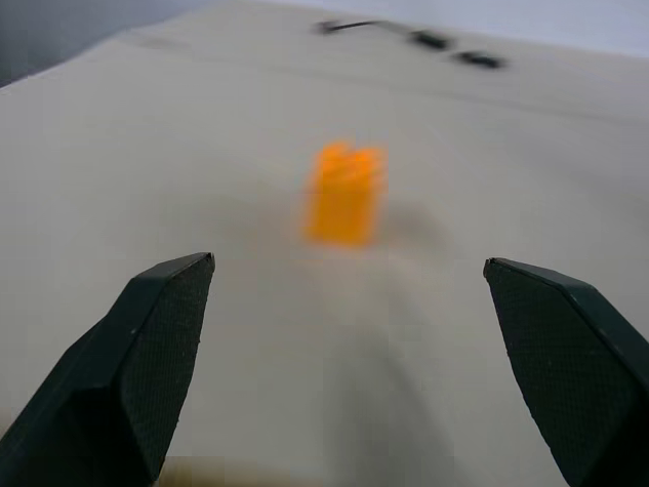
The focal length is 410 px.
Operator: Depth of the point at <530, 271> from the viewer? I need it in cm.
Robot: 8.8 centimeters
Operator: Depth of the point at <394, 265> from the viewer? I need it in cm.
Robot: 18.9 centimeters
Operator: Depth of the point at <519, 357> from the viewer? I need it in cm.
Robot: 8.6 centimeters
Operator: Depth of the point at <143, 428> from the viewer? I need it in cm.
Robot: 6.3 centimeters
